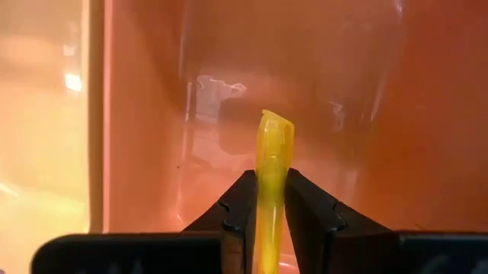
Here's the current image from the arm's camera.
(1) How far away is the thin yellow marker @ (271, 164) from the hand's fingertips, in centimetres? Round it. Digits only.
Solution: 1
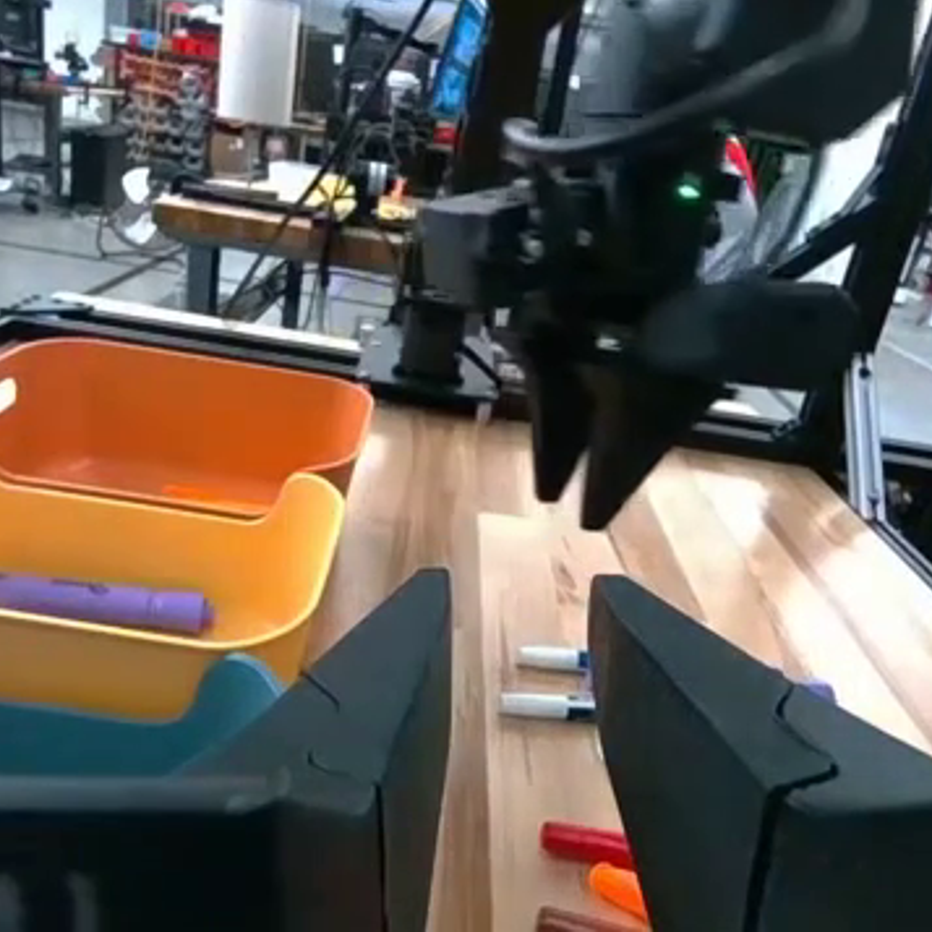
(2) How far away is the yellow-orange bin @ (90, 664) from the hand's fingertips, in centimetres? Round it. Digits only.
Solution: 21
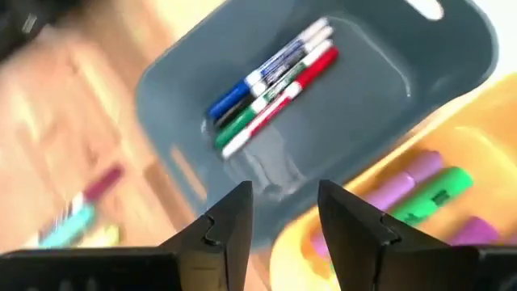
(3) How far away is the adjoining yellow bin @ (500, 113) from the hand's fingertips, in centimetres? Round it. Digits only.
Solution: 18
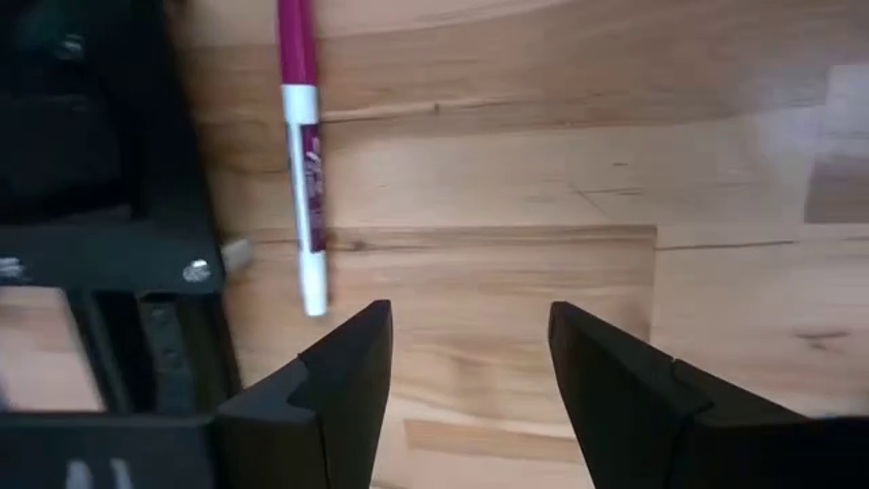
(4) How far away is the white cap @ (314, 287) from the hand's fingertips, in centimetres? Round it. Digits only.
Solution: 9
